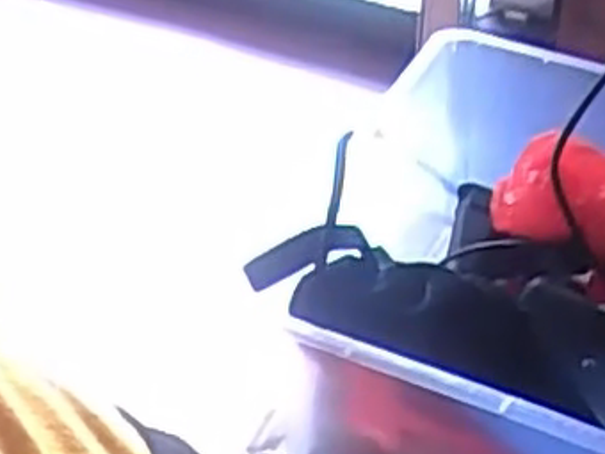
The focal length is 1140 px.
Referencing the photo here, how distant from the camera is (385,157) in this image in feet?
2.364

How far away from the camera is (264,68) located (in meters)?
2.040

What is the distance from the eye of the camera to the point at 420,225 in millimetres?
843

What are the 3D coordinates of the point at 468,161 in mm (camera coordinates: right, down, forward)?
(118, -46, 810)

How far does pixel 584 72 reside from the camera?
28.31 inches

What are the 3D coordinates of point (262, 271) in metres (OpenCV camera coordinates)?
(-0.019, 0.022, 0.556)

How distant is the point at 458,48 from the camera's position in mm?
762

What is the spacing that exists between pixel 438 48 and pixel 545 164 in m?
0.117

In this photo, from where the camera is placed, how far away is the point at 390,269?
56.4cm

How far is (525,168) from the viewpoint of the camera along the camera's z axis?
0.713 metres

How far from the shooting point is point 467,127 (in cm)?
80.5

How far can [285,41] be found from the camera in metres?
1.972

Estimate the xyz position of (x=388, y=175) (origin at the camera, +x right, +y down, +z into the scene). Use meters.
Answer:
(0.056, -0.032, 0.741)
